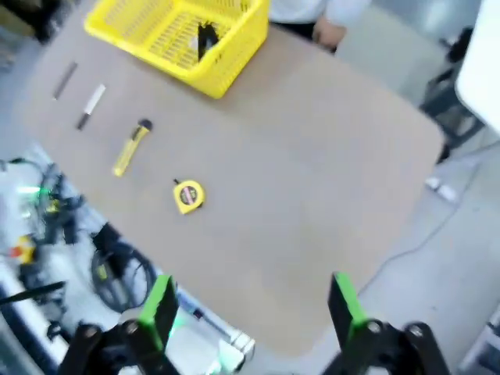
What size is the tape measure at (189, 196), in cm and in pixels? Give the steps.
True span ≈ 6.3 cm
Opposite edges: (189, 180), (189, 212)
Apparent span = 212 - 180 = 32 px
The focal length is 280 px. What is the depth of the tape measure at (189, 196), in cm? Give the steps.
Depth = focal length × true span / apparent span = 280 × 6.3 / 32 = 55.1 cm
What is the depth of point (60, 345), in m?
0.701
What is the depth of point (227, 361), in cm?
66.2
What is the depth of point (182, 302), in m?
0.707
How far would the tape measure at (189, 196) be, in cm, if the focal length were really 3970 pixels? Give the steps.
Depth = focal length × true span / apparent span = 3970 × 6.3 / 32 = 781.6 cm
